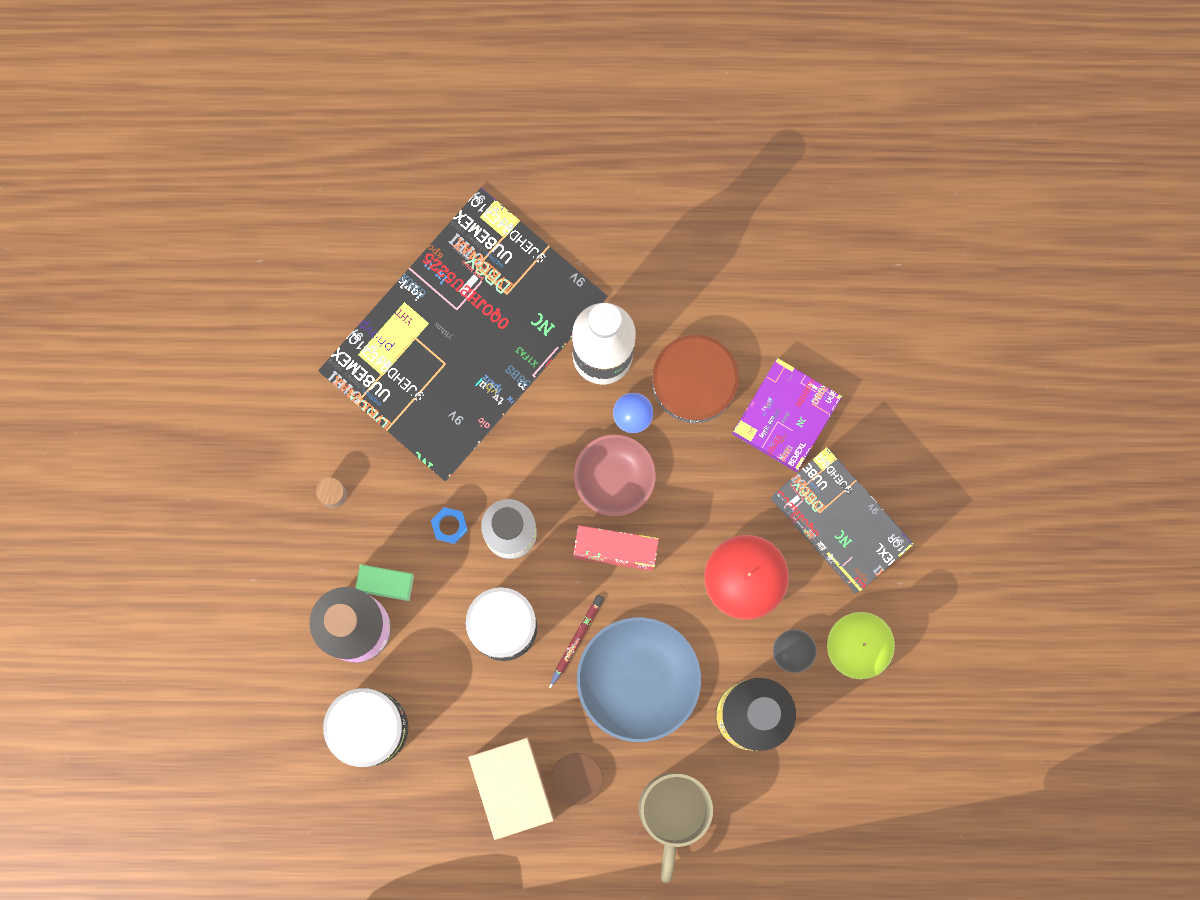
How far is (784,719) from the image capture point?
249.6 cm

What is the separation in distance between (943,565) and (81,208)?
93.1 centimetres

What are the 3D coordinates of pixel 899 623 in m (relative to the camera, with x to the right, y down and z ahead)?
(0.296, 0.171, 2.675)

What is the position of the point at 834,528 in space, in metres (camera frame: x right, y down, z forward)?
(0.226, 0.076, 2.610)

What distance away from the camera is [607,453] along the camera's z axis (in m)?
2.685

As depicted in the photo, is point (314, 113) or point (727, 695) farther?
point (314, 113)

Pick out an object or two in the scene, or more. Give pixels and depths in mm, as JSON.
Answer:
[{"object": "bowl", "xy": [638, 679], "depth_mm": 2663}, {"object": "box", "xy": [615, 548], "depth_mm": 2604}]

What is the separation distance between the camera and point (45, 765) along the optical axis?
265.4 centimetres

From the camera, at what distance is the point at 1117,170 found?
2.725m

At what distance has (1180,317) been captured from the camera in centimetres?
271.0

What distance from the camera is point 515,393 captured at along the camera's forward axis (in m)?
2.686

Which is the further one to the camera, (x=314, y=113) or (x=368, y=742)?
(x=314, y=113)

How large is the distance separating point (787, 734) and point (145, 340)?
75.3cm

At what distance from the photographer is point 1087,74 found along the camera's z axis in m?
2.735

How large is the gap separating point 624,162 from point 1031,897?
83.1cm

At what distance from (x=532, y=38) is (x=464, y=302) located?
0.917 ft

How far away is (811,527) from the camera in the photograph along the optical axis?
2.610 m
